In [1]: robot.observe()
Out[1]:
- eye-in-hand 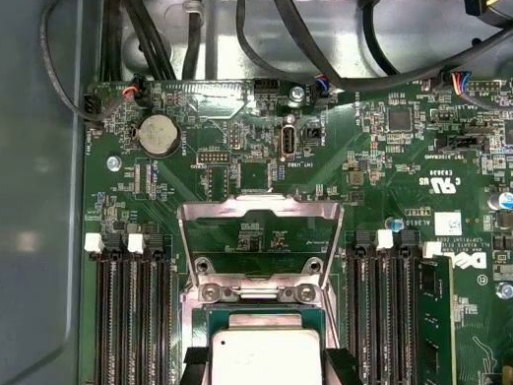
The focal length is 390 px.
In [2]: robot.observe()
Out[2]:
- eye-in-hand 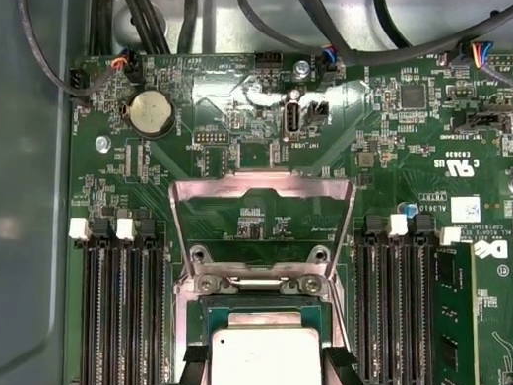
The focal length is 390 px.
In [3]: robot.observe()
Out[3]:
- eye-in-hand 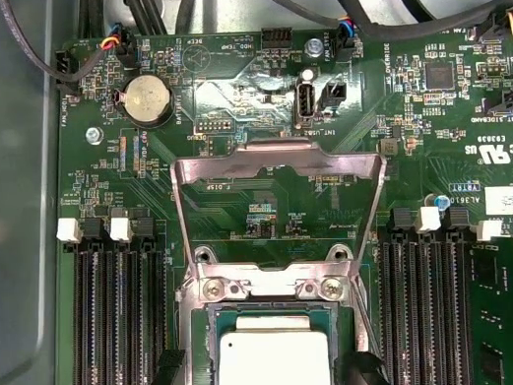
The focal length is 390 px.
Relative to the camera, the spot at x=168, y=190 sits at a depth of 162mm.
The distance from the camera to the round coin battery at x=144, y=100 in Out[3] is 160mm.
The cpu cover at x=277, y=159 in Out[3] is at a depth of 163mm.
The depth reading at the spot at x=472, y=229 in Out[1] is 197mm.
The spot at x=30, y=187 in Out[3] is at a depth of 147mm.
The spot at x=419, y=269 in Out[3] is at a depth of 156mm.
